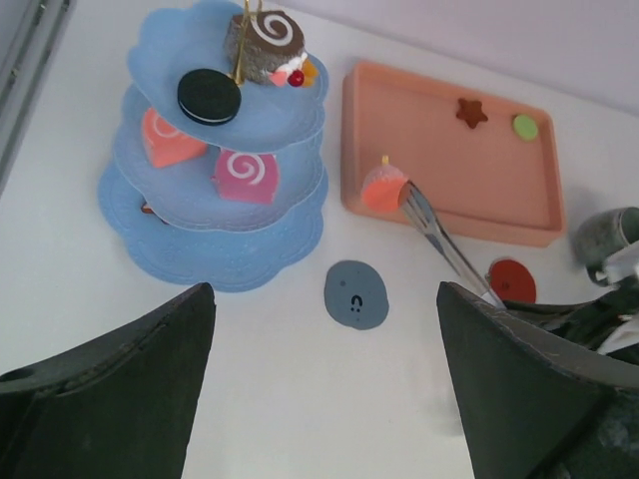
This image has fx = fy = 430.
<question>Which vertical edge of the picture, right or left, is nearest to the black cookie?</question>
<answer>left</answer>
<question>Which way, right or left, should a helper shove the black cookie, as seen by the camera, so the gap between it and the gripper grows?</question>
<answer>left</answer>
